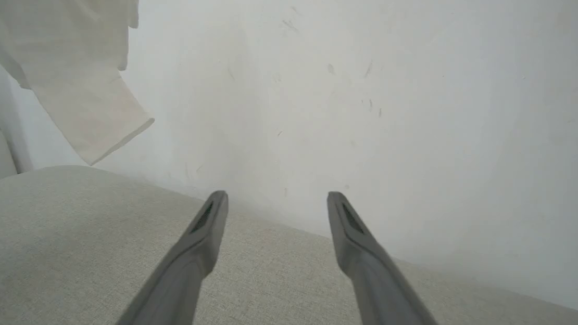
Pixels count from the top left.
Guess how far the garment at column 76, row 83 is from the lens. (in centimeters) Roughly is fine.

30

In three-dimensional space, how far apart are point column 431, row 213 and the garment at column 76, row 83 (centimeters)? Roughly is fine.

58

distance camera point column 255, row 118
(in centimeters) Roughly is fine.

53

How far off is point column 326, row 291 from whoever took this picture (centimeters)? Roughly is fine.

29

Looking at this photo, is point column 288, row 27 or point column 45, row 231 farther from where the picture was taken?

point column 288, row 27

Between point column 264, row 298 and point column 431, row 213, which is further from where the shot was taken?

point column 431, row 213

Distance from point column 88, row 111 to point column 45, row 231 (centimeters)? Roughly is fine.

17

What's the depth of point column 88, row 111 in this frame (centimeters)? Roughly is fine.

31

